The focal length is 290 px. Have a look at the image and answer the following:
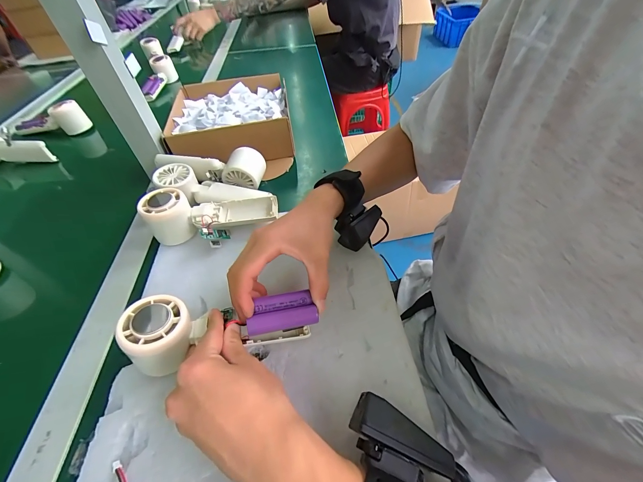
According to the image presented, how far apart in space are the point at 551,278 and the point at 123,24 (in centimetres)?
173.5

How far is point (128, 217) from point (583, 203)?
0.851 metres

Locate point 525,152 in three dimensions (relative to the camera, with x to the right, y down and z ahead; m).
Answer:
(0.146, -0.064, 0.206)

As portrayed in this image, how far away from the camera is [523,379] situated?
21.8 centimetres

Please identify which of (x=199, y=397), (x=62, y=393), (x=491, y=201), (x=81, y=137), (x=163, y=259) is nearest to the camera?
(x=199, y=397)

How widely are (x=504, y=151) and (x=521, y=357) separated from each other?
0.155 meters

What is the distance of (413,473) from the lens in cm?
18.4

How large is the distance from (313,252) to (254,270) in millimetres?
58

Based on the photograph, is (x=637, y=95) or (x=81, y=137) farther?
(x=81, y=137)

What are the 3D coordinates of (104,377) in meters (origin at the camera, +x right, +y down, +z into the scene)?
(-0.210, 0.133, 0.277)

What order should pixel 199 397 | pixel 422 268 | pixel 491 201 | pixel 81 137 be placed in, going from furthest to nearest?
pixel 81 137, pixel 422 268, pixel 491 201, pixel 199 397

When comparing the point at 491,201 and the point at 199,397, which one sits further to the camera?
the point at 491,201

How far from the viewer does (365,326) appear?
0.947 ft

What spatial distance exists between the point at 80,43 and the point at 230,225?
26.7cm

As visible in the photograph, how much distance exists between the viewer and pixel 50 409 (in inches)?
10.35

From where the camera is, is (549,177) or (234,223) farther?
(234,223)

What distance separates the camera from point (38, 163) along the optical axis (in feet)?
1.841

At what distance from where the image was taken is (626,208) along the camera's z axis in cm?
15.1

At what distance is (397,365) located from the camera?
263 mm

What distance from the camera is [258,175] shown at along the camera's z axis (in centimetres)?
45.9

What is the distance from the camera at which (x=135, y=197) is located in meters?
0.692

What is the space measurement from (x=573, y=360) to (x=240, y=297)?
0.239 metres

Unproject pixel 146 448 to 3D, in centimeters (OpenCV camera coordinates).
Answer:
(-14.3, 17.0, 23.4)
